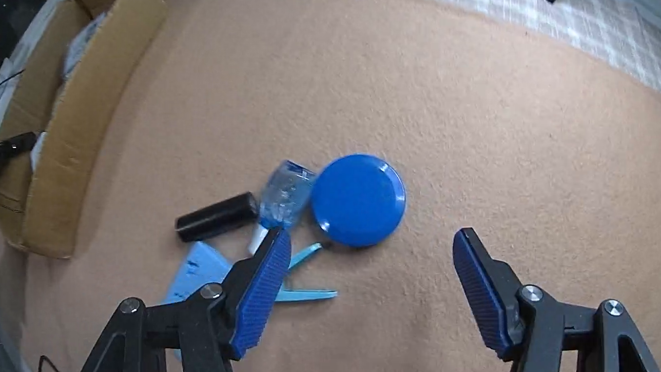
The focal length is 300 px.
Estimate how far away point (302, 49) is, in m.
0.209
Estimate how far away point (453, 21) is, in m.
0.217
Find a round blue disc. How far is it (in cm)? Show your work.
Position in the image: (359, 199)
Endpoints: (325, 233), (391, 167)
Apparent size = √((391 - 325)² + (233 - 167)²) = 93 px
Actual size ≈ 5.0 cm
Depth = focal length · actual size / apparent size = 300 · 5.0 / 93 = 16.1 cm
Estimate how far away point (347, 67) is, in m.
0.202
